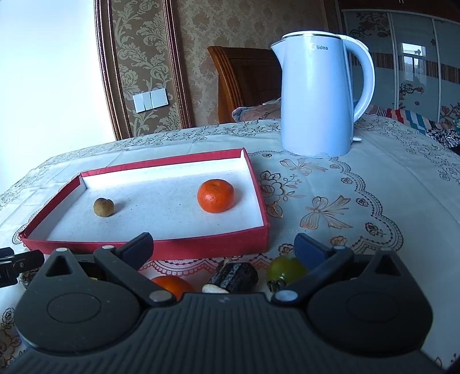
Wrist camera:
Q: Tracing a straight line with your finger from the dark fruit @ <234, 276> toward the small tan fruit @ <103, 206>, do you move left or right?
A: left
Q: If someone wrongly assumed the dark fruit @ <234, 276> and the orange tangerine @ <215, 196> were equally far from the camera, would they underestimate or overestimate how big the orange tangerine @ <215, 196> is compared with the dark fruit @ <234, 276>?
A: underestimate
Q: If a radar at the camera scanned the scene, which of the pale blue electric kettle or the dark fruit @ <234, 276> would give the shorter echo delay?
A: the dark fruit
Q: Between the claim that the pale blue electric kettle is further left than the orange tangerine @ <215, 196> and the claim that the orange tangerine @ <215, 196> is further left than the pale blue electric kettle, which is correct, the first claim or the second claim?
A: the second claim
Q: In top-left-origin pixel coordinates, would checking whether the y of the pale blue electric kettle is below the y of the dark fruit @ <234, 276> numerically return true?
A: yes
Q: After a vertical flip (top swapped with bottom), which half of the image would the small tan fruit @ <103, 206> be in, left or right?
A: left
